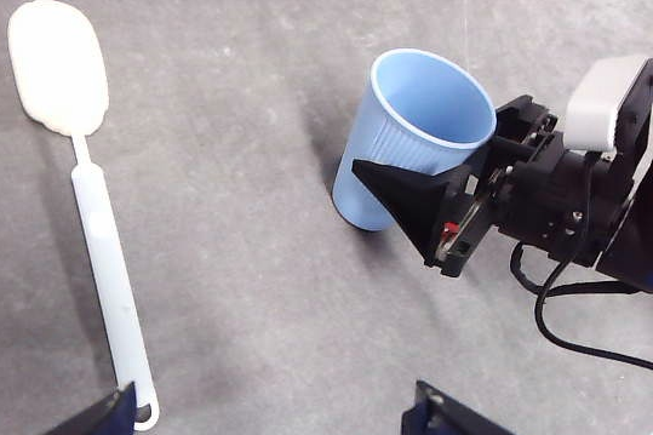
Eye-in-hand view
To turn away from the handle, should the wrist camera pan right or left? right
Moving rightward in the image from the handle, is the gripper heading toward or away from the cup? toward
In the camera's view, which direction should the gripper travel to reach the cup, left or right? right
